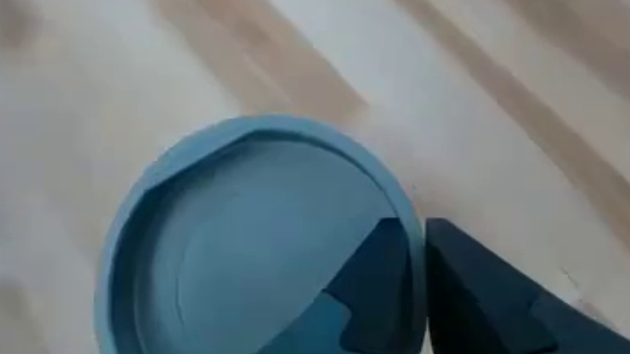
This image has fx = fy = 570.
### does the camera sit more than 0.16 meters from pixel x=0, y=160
yes

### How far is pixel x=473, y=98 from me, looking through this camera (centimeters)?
18.3 centimeters

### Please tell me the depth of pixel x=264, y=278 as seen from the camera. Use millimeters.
115 millimeters

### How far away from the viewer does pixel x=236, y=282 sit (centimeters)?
11.6 centimeters

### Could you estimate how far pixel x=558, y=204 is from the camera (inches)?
6.7 inches

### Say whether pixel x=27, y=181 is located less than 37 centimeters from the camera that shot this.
yes

